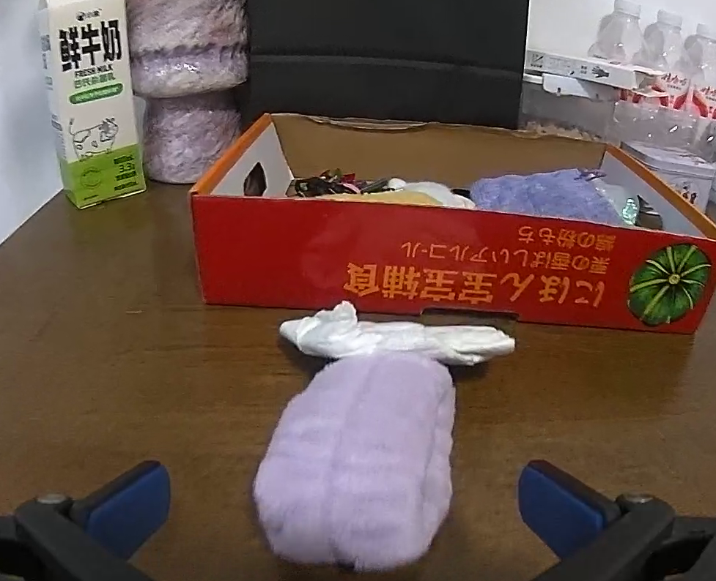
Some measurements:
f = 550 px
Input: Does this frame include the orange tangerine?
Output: No
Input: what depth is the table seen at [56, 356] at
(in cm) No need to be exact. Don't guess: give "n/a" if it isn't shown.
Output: 27 cm
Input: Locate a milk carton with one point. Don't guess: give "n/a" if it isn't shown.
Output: [89, 89]
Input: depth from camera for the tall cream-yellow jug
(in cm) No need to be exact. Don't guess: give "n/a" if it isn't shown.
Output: n/a
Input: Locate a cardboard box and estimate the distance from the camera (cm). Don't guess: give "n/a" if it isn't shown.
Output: [452, 268], 30 cm
